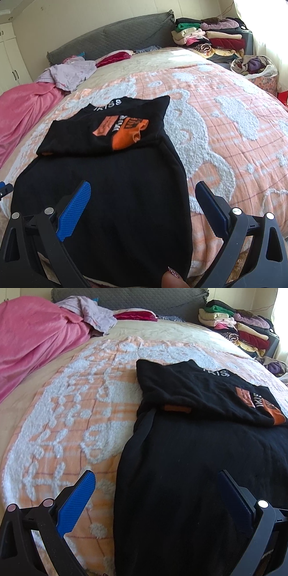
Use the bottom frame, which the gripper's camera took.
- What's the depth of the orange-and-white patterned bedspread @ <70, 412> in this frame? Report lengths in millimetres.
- 235 mm
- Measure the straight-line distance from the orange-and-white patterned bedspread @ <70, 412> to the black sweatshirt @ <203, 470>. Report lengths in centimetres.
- 22.5 cm
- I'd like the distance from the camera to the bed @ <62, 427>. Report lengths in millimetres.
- 212 mm
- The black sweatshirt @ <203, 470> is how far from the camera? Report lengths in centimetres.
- 16.0 cm
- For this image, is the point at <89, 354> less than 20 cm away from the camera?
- No
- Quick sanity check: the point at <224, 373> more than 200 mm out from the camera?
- Yes
